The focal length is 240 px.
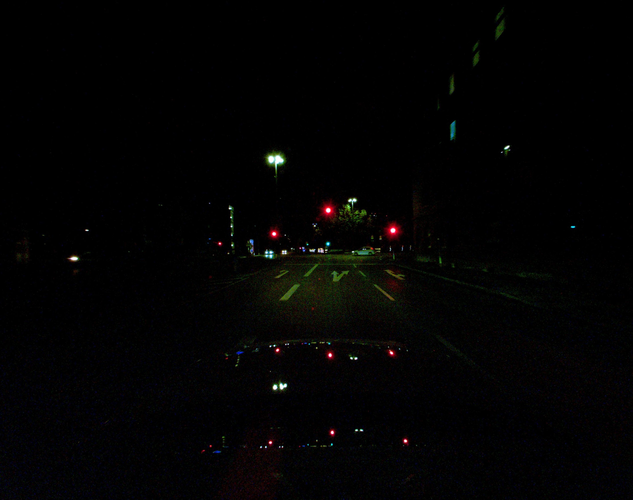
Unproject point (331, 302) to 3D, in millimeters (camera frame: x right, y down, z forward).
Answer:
(295, 1521, 6808)

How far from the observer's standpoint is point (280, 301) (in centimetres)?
704

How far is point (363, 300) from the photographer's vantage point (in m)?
6.96

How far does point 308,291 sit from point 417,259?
15.3 meters

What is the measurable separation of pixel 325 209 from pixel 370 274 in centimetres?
1610

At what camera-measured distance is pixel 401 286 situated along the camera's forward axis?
941 cm

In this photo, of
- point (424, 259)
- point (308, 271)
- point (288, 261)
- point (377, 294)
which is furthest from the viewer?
point (288, 261)

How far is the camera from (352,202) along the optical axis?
55227 mm

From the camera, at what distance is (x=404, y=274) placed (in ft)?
43.6

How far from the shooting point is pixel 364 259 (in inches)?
1167

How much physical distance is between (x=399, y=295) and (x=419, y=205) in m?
14.9

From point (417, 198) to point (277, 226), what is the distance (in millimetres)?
16830

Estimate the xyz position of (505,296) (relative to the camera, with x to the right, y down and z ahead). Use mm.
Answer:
(5445, 1390, 6969)

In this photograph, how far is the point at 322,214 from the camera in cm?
2852

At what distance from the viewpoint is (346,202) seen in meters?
58.0

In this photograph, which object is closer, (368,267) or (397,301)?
(397,301)

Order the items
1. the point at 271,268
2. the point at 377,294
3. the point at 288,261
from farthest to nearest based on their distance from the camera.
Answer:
the point at 288,261, the point at 271,268, the point at 377,294

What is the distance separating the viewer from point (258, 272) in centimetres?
1464

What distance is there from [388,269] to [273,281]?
345 inches

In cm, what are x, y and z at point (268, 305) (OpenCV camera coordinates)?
(-146, 155, 654)

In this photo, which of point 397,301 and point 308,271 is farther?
point 308,271

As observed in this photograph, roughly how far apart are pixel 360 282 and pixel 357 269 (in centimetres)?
597

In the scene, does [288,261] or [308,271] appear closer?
[308,271]
